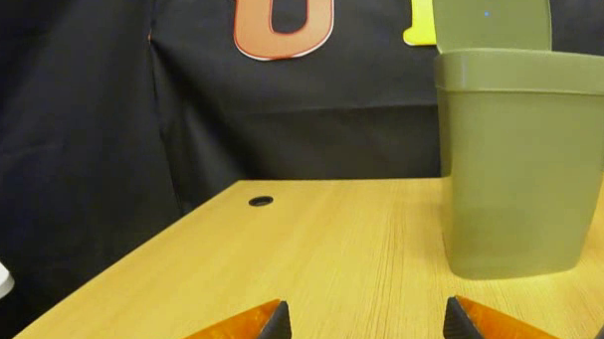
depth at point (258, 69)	0.761 m
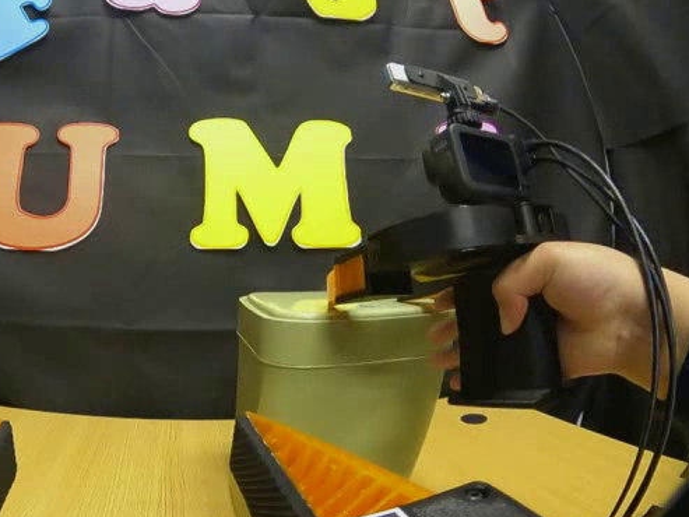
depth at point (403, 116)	0.921 m
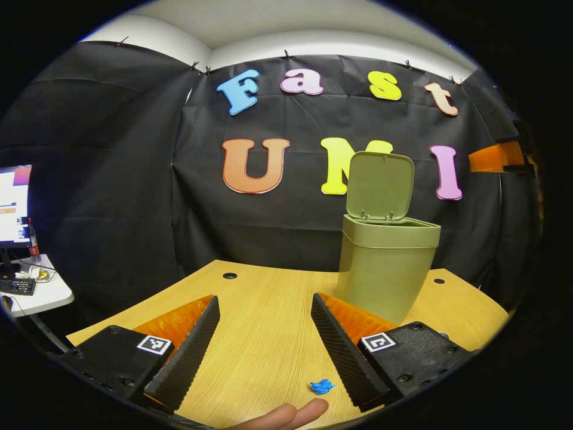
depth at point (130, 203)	0.564 m
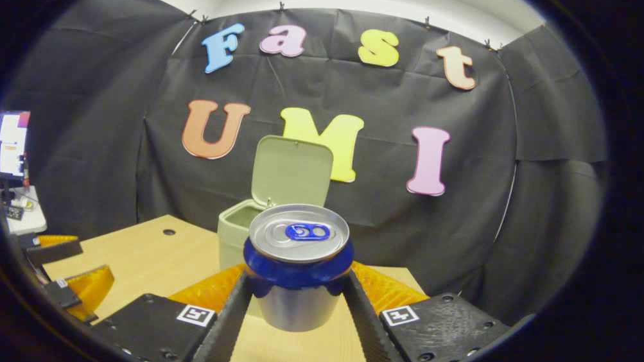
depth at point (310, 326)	0.122 m
